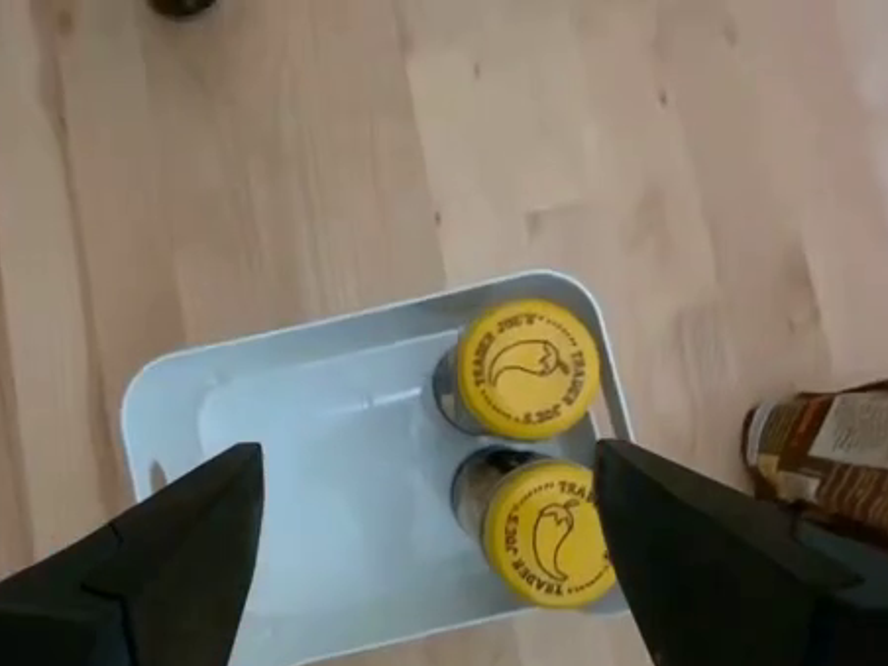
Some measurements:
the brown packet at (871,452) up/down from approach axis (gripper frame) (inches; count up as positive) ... -3
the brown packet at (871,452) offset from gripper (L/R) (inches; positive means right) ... 7
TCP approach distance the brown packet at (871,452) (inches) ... 5
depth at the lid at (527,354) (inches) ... 9
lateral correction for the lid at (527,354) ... right
